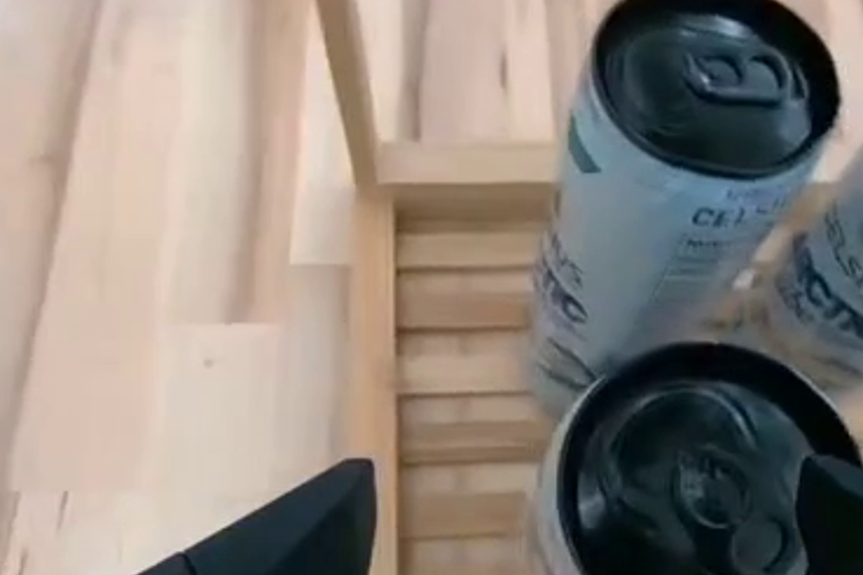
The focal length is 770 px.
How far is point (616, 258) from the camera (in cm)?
18.6
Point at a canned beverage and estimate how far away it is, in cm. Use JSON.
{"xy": [705, 101], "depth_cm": 16.1}
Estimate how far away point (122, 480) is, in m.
0.28
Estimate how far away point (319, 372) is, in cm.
29.5
